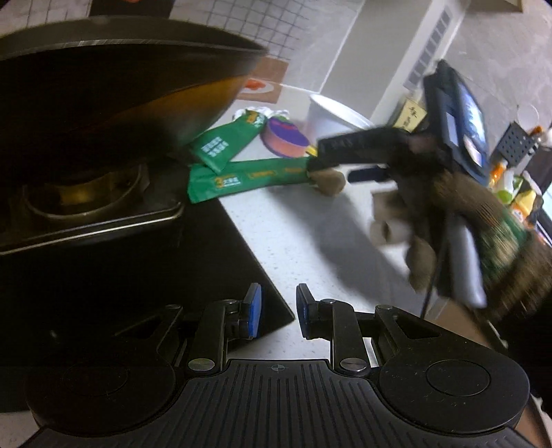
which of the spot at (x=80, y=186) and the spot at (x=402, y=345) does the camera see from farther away the spot at (x=80, y=186)
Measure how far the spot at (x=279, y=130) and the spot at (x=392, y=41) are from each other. 42.1 centimetres
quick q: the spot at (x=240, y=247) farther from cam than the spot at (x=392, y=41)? no
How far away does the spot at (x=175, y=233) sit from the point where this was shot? 21.8 centimetres
